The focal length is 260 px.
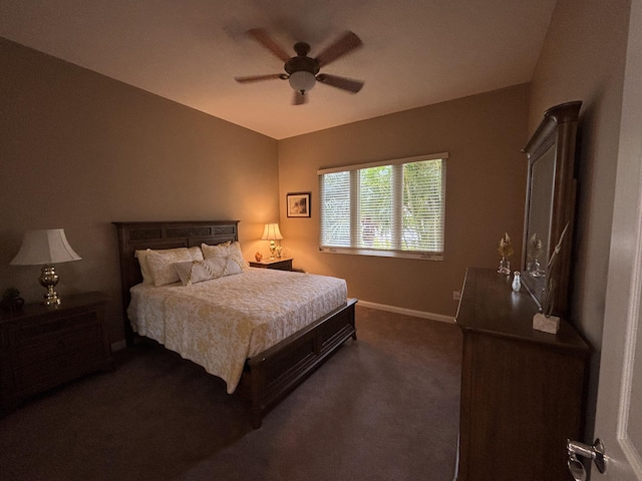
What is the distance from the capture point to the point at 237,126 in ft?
13.5

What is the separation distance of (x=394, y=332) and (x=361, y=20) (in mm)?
3136

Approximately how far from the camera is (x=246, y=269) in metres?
3.70

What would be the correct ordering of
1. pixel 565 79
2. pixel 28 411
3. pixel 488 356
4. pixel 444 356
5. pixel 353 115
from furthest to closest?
pixel 353 115 → pixel 444 356 → pixel 28 411 → pixel 565 79 → pixel 488 356

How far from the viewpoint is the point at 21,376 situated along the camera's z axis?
1.94 meters

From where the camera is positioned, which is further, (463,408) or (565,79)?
(565,79)

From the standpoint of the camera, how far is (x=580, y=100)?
1.31m

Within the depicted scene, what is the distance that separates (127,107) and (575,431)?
4267mm

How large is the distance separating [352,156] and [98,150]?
10.3 feet

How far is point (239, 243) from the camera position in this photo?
13.8ft

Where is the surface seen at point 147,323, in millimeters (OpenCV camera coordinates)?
(-1751, 838, 2643)

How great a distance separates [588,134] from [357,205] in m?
3.02

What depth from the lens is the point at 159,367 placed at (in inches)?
98.6

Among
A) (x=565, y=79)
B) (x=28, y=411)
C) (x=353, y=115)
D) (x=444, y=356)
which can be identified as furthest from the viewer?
(x=353, y=115)

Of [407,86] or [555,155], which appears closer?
[555,155]

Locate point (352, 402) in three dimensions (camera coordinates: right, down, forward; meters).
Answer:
(0.25, 1.26, 2.03)

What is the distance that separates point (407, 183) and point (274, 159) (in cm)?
247

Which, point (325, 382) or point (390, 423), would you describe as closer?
point (390, 423)

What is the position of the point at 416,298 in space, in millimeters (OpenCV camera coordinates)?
(1359, 819, 3705)

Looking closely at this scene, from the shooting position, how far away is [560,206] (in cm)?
125

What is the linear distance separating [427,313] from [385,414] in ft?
6.62

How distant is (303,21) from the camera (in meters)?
1.98

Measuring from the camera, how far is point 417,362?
102 inches
